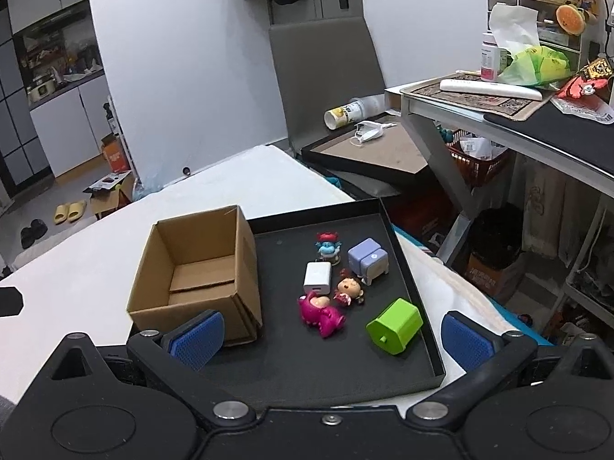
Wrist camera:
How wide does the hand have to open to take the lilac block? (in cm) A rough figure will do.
approx. 6 cm
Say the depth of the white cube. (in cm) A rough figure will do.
approx. 49 cm
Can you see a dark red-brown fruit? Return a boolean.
false
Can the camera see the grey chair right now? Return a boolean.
true
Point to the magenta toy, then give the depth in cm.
(x=319, y=315), 43 cm
